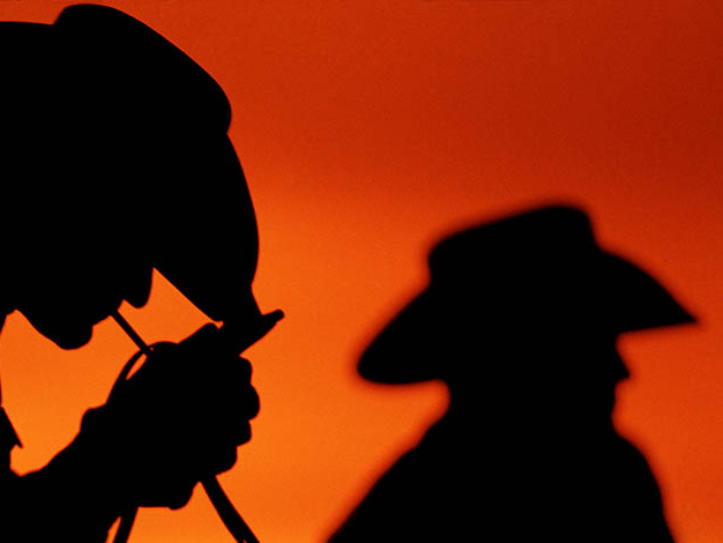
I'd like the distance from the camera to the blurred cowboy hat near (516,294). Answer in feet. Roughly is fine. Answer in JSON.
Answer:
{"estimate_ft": 5}
